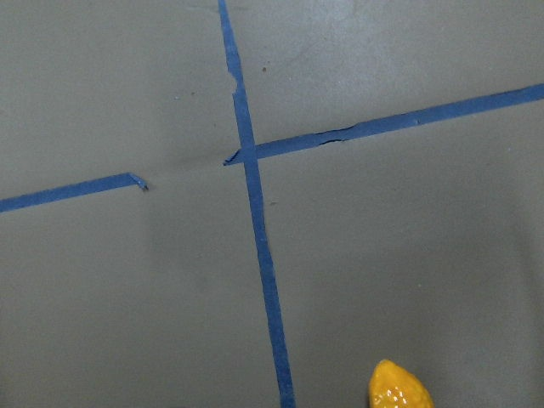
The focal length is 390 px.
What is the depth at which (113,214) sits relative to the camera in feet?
0.949

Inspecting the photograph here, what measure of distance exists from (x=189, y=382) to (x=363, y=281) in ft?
0.451

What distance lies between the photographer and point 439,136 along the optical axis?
25.5cm

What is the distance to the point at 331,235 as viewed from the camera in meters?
0.262

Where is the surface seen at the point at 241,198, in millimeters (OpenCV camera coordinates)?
(-22, -3, 274)

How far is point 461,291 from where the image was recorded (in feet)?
0.807

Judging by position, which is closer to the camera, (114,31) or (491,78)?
(491,78)

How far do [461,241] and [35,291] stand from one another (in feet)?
1.000

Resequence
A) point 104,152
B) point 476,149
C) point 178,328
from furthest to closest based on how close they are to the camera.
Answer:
1. point 104,152
2. point 178,328
3. point 476,149

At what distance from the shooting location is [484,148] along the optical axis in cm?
25.0

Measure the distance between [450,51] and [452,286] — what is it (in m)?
0.153

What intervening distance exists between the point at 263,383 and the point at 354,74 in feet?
0.712

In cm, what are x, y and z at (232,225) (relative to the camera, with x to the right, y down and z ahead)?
(-2.8, 1.6, 27.4)

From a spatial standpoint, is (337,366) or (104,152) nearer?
(337,366)

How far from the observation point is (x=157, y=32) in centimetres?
29.5

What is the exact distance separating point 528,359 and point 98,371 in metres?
0.285

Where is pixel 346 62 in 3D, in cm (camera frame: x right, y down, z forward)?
(5.0, -9.6, 27.0)

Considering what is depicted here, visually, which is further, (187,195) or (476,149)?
(187,195)

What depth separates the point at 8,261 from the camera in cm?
30.1

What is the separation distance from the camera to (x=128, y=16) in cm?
30.0

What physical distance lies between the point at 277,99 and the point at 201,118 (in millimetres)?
56

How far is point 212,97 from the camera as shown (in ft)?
0.930

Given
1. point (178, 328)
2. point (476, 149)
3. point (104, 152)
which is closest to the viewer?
point (476, 149)
